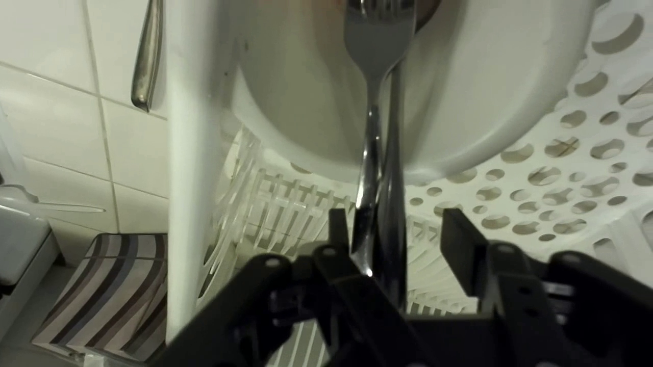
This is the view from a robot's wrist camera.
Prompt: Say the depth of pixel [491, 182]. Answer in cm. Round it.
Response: 29 centimetres

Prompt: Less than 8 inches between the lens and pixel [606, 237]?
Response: no

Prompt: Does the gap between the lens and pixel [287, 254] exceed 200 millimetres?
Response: yes

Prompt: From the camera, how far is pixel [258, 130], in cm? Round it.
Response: 15 centimetres

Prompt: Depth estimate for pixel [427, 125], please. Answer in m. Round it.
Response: 0.15 metres

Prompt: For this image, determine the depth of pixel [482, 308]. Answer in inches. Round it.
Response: 5 inches

